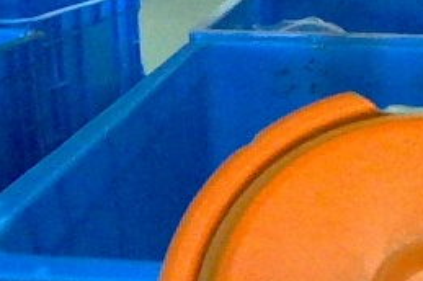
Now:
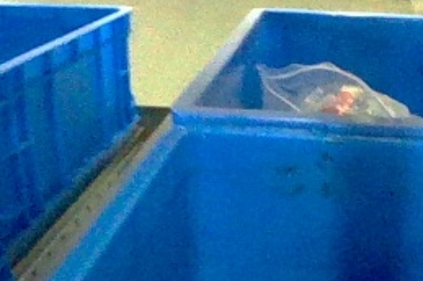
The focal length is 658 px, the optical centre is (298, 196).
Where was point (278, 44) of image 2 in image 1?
[269, 11]
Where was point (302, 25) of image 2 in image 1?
out of view
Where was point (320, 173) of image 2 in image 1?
[308, 74]
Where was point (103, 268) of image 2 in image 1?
[155, 101]
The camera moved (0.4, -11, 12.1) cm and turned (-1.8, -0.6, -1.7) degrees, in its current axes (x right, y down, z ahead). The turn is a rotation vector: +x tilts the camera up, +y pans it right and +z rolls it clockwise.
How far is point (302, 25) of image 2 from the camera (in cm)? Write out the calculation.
Same point in image 1: out of view, so can't triangulate
Depth by eye ≈ 87.5 cm
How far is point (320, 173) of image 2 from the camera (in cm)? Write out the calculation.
Same point in image 1: (308, 74)
Lens distortion: small
With the camera's turn undone = (308, 74) rotated by (1.8, 0.6, 1.7) degrees = (319, 53)
Parallax in y = 53 - 173 = -120 px
Pixels from centre = 53 - 196 = -143 px
Depth = (focal length * move down - pixels from centre * move ahead) / parallax = (658 * (-11) - (-143) * 12.1) / (-120) = (-7238 - (-1730.3)) / (-120) = -5507.7 / (-120) = 45.9 cm
